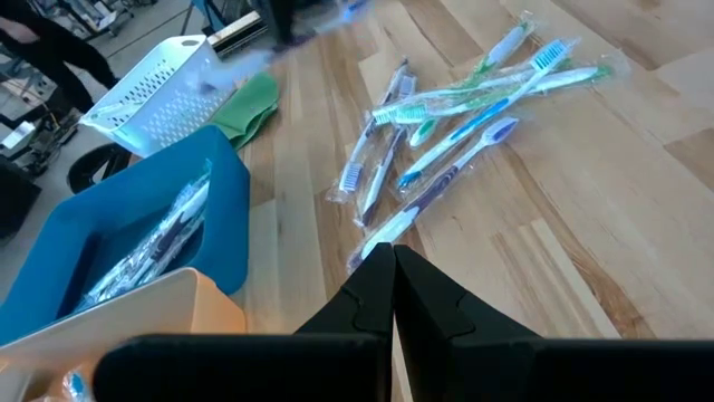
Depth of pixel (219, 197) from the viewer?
Around 33.8 centimeters.
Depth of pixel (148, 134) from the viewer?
Around 48.5 centimeters.
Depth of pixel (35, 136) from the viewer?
Around 335.7 centimeters.
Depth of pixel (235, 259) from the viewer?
Around 33.1 centimeters.
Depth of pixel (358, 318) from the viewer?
Around 6.3 centimeters.
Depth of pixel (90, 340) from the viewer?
Around 32.4 centimeters.
